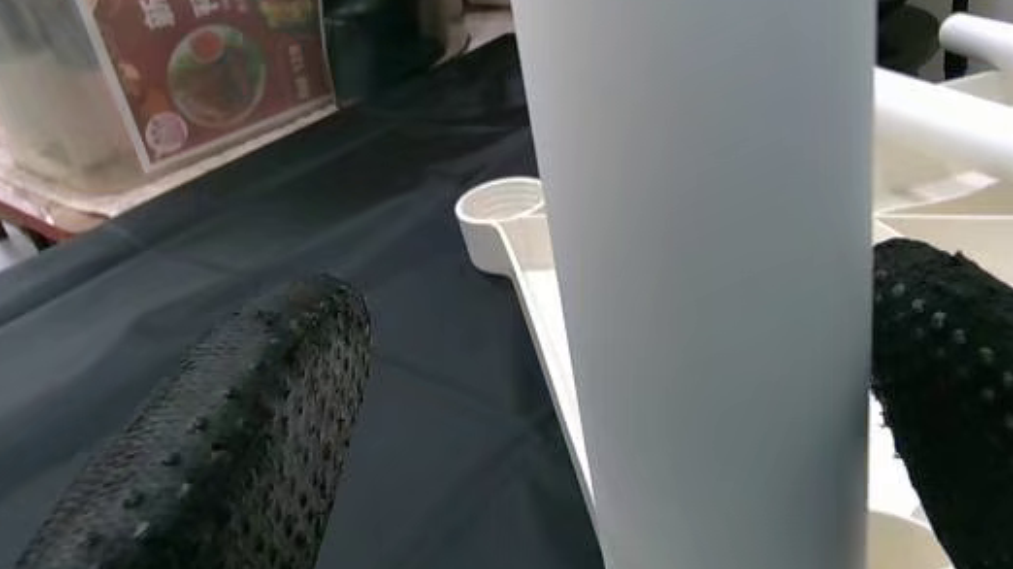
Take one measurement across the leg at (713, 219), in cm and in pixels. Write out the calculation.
Real span ≈ 3.0 cm
Edges: (550, 219), (870, 219)
Span in pixels = 870 - 550 = 320 px
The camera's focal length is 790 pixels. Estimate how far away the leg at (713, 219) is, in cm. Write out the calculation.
Depth = focal length * real span / span in pixels = 790 * 3.0 / 320 = 7.4 cm
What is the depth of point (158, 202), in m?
0.621
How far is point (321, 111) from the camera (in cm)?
77.5
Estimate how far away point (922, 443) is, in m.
0.081
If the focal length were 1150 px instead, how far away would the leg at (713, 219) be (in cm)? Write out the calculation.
Depth = focal length * real span / span in pixels = 1150 * 3.0 / 320 = 10.8 cm
